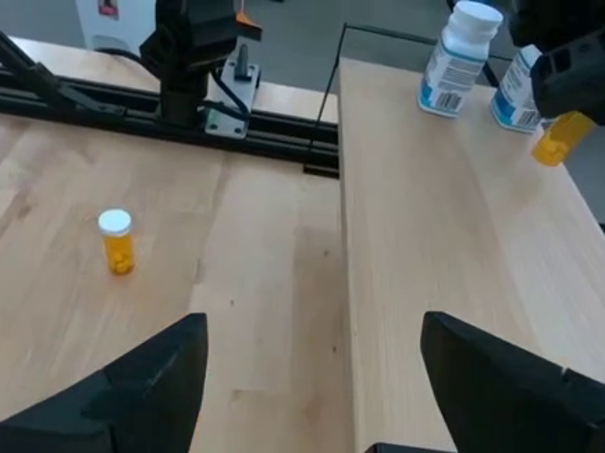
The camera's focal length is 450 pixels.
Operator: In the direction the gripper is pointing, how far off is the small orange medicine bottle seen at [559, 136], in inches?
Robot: Something like 10.2 inches.
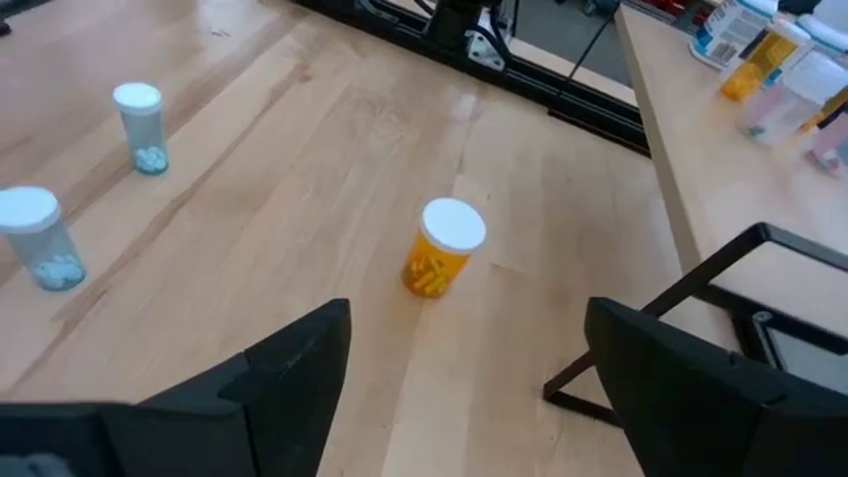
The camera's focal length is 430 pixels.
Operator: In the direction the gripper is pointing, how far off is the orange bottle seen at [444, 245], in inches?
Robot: Something like 6.3 inches.
